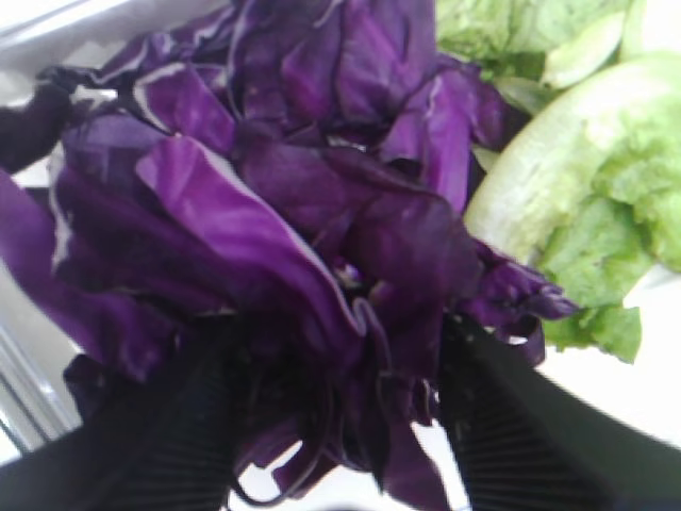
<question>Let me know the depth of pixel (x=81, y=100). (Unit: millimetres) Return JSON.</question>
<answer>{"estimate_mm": 123}</answer>
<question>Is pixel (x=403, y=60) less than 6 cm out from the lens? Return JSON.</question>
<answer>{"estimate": false}</answer>
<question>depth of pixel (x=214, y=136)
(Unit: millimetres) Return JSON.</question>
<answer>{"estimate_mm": 119}</answer>
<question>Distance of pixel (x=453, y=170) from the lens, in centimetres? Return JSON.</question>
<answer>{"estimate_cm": 11.5}</answer>
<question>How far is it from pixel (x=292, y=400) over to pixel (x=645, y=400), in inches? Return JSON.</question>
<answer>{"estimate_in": 4.9}</answer>
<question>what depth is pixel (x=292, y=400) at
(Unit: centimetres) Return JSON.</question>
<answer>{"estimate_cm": 13.9}</answer>
